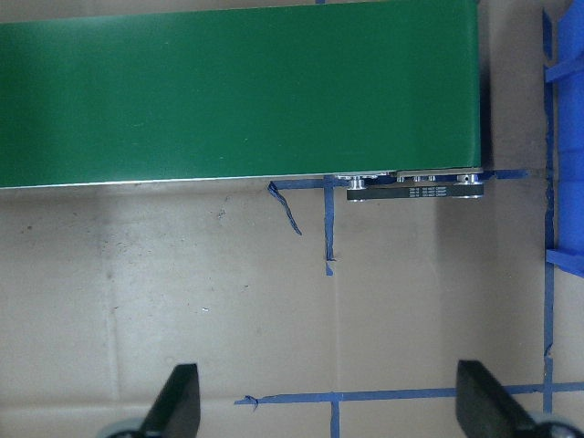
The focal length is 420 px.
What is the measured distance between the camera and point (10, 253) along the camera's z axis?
474 millimetres

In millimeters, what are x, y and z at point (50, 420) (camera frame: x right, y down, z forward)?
(-282, 233, 488)

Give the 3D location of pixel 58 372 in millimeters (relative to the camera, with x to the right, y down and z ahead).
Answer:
(-269, 176, 484)

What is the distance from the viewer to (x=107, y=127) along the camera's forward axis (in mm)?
394

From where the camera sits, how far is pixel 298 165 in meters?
0.393

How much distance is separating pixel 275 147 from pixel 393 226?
0.164 meters

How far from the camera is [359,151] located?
1.284 feet

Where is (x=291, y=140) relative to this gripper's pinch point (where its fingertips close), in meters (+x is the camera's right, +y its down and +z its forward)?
(-0.014, -0.131, 0.232)

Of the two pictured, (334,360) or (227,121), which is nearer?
(227,121)

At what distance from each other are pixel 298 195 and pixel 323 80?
0.421 ft

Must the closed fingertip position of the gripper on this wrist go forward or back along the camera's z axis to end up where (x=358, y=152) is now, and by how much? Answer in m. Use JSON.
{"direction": "forward", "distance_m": 0.231}

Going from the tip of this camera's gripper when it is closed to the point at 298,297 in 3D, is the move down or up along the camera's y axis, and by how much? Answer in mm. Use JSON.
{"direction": "down", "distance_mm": 29}

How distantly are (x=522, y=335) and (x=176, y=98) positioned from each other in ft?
1.456

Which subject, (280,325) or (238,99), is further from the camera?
(280,325)

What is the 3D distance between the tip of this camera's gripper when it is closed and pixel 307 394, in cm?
35.1

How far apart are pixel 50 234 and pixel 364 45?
38.7cm

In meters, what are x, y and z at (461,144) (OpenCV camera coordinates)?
(0.153, -0.068, 0.389)

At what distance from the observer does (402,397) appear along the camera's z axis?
0.481 metres

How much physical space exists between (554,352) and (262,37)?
45.8 centimetres

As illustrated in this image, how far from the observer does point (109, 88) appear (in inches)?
15.44

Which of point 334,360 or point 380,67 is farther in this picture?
point 334,360

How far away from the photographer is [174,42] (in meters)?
0.388

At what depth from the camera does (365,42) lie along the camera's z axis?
1.263 feet

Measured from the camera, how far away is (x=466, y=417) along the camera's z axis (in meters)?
0.137

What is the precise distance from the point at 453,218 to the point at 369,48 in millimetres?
203
